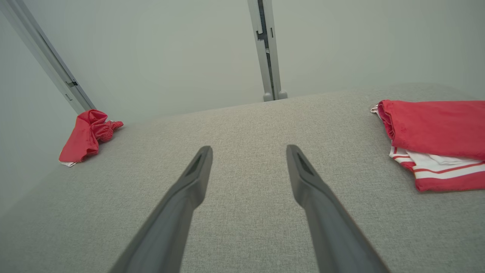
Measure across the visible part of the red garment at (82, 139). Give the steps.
True span ≈ 17.2 cm
Endpoints: (63, 161), (106, 114)
Span in pixels = √((106 − 63)² + (161 − 114)²) = 64 px
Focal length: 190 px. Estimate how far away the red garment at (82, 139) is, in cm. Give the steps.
Depth = focal length × true span ÷ span in pixels = 190 × 17.2 ÷ 64 = 51.1 cm
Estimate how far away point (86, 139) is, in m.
0.475
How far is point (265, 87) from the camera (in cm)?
87.4
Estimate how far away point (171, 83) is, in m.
0.923
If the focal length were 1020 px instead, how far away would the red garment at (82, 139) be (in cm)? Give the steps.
Depth = focal length × true span ÷ span in pixels = 1020 × 17.2 ÷ 64 = 274.1 cm
